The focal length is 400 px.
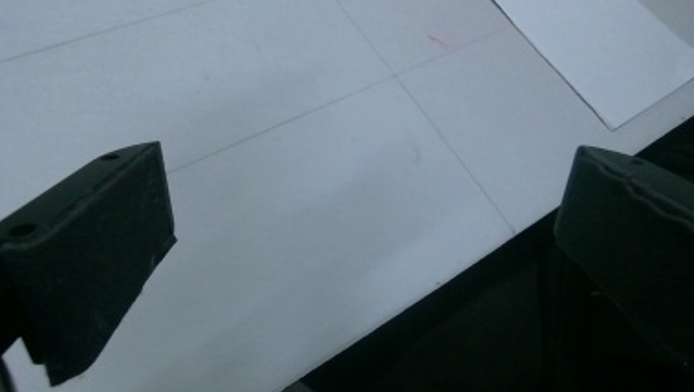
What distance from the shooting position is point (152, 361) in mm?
151

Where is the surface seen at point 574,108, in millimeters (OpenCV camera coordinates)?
(135, -52, 239)

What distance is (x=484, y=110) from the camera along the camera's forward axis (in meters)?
0.23

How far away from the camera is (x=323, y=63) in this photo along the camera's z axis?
222 millimetres

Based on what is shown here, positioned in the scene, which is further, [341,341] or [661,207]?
[341,341]

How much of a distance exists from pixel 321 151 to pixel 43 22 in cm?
16.2

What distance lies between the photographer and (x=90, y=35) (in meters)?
0.20

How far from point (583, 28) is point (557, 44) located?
0.03 m

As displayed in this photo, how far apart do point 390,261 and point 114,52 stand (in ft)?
0.58

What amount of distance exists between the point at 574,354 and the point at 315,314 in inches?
4.66

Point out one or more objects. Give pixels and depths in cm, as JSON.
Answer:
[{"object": "paper", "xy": [590, 37], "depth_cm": 26.6}]

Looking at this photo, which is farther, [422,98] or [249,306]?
[422,98]

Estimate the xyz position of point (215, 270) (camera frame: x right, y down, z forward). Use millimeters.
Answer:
(-56, 32, 168)

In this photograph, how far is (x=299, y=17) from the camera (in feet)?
0.76

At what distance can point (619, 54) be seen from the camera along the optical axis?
0.27m

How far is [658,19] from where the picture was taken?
28.6 centimetres

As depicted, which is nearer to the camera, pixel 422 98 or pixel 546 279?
pixel 546 279

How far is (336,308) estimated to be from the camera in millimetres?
171
